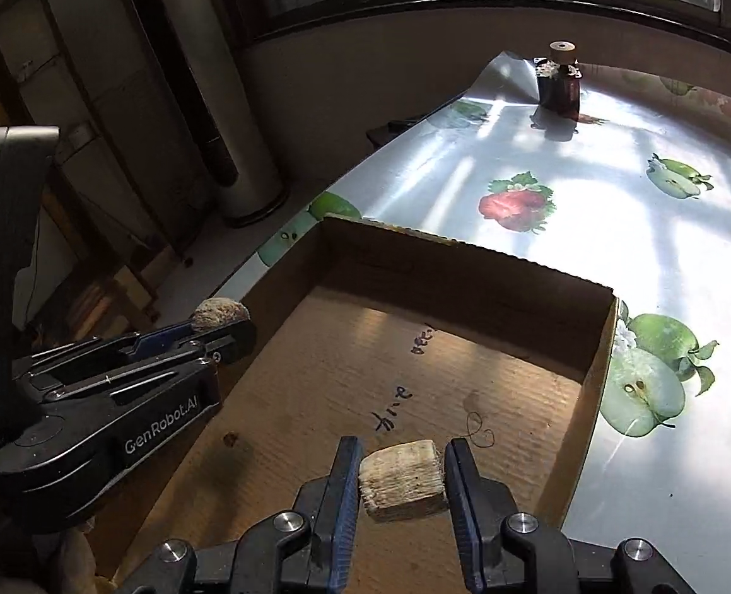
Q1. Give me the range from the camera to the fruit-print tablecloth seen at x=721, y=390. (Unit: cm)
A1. 14.9 cm

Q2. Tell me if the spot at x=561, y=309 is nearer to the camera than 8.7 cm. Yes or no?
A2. No

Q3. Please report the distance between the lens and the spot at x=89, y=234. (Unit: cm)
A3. 149.4 cm

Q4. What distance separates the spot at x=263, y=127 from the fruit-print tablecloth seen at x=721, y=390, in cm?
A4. 209.7 cm

